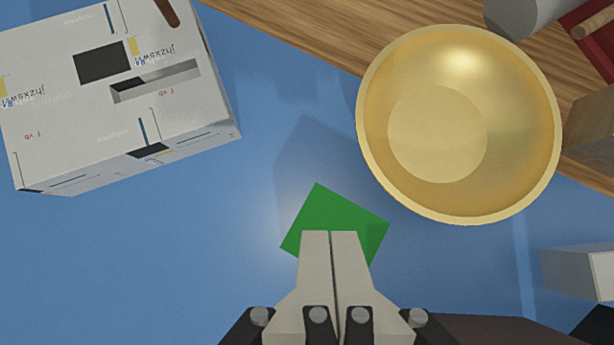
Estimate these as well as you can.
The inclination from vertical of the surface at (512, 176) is 40 deg.
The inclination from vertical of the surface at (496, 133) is 56 deg.
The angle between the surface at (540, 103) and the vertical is 15 deg.
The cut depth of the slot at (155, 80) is 8 millimeters.
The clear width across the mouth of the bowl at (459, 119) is 94 millimeters.
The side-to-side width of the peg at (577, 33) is 7 millimeters.
